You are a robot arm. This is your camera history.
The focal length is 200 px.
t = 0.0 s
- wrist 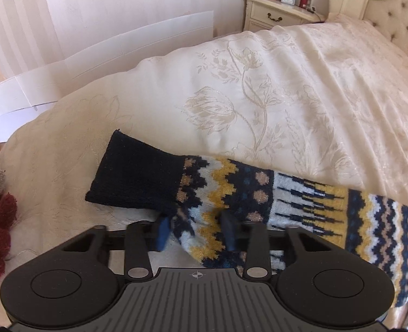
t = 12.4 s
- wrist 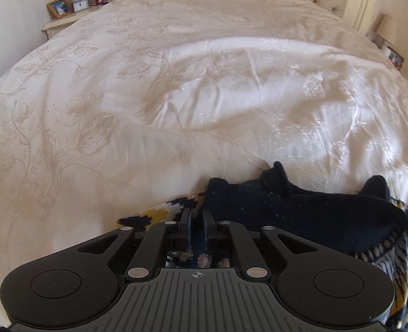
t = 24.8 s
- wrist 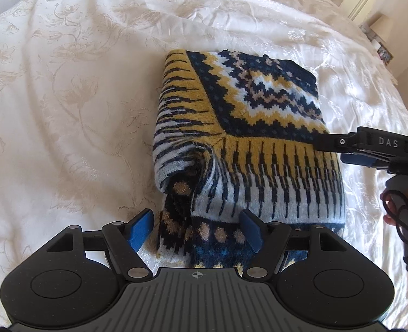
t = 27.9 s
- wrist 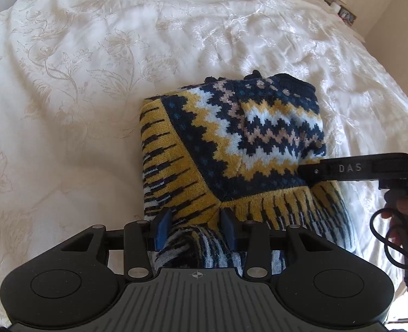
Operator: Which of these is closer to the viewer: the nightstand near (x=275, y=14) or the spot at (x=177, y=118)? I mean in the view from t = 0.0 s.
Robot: The spot at (x=177, y=118)
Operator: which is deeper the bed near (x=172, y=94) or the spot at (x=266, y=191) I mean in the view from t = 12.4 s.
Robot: The bed near (x=172, y=94)
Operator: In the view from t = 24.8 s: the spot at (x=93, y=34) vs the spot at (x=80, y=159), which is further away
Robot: The spot at (x=93, y=34)
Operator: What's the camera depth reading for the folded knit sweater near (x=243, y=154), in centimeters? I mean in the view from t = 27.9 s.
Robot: 17.5cm
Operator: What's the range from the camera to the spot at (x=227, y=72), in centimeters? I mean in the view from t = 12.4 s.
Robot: 29.9cm
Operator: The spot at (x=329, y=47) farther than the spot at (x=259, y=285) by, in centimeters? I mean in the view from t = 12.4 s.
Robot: 42.2cm
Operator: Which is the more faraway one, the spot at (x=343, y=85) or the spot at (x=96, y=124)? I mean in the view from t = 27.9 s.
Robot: The spot at (x=343, y=85)
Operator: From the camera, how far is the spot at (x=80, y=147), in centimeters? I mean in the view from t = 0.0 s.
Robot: 14.3cm
